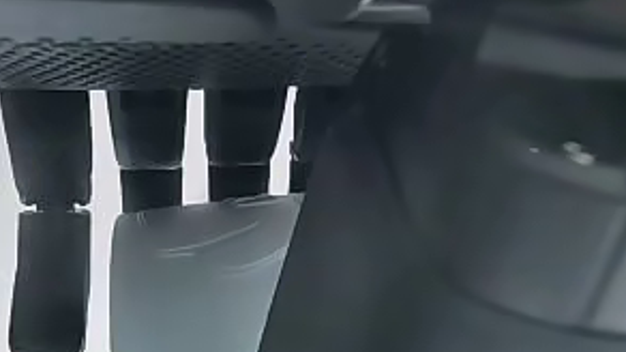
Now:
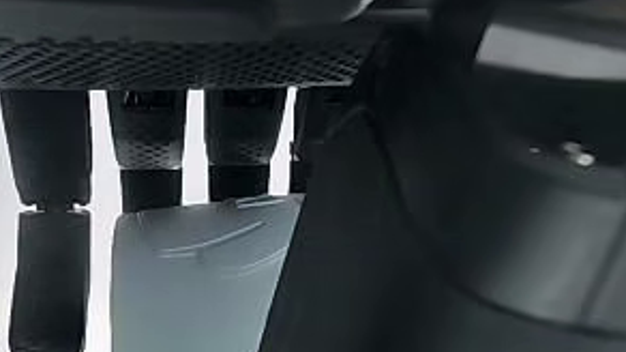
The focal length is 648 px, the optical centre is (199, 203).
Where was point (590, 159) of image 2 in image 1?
on the gripper
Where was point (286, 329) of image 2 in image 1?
on the gripper
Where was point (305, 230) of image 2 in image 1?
on the gripper
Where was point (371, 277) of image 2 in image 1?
on the gripper
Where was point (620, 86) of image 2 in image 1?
on the gripper
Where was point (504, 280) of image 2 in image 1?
on the gripper
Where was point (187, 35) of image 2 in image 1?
on the gripper
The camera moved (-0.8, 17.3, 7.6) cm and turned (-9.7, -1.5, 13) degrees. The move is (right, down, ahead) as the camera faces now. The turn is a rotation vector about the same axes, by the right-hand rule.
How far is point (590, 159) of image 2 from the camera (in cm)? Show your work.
Match in image 1: it moves with the camera, so can't triangulate
Depth by eye ≈ 5.0 cm
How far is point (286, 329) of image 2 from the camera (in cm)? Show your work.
Match in image 1: it moves with the camera, so can't triangulate
Depth by eye ≈ 7.3 cm
